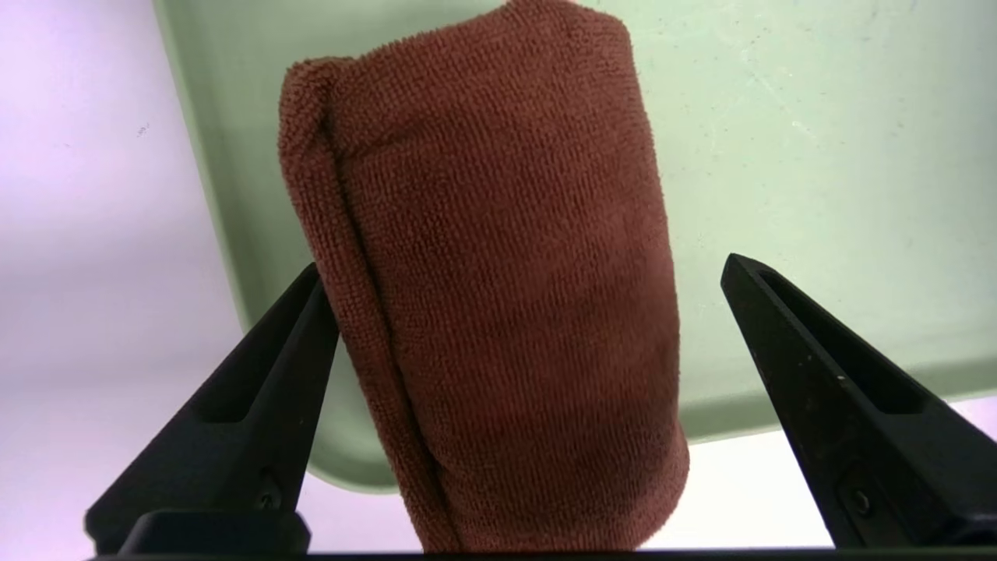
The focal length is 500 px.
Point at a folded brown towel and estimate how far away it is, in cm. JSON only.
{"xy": [507, 297], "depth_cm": 9.4}
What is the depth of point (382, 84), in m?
0.086
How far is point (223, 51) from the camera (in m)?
0.138
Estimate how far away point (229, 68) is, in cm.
13.9
